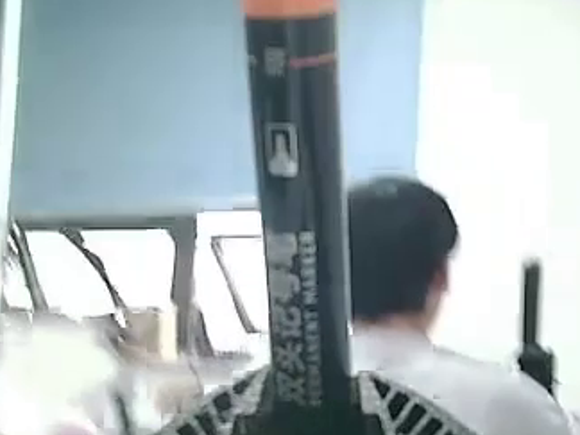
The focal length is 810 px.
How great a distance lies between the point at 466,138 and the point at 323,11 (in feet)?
6.95

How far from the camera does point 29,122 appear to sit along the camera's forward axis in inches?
119.76

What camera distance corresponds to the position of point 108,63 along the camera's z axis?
2.88 m

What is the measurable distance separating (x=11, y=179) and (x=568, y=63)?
2003mm

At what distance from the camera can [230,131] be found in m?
2.58

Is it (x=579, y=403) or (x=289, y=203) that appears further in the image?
(x=579, y=403)

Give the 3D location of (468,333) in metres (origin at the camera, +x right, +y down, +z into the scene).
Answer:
(0.470, 0.308, 2.107)

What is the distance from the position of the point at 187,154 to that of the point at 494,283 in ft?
3.62

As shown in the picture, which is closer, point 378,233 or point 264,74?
point 264,74

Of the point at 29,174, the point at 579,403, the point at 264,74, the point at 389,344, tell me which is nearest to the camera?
the point at 264,74

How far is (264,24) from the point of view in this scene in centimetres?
11.2

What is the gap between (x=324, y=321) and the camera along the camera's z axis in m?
0.12

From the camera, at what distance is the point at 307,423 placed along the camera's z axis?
12.4cm

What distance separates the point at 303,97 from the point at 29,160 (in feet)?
10.03

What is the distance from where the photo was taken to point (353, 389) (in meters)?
0.13

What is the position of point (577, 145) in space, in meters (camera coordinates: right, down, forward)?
(0.725, -0.182, 2.006)

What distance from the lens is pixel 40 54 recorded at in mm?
3056

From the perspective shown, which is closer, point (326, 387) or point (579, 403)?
point (326, 387)

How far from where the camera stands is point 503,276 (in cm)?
207.0

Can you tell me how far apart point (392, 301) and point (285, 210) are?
2.900 feet

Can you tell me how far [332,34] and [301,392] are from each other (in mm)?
53

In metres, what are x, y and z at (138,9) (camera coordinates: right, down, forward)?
(-0.507, -0.701, 2.841)

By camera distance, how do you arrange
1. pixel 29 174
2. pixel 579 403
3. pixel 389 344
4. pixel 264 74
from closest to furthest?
pixel 264 74
pixel 389 344
pixel 579 403
pixel 29 174
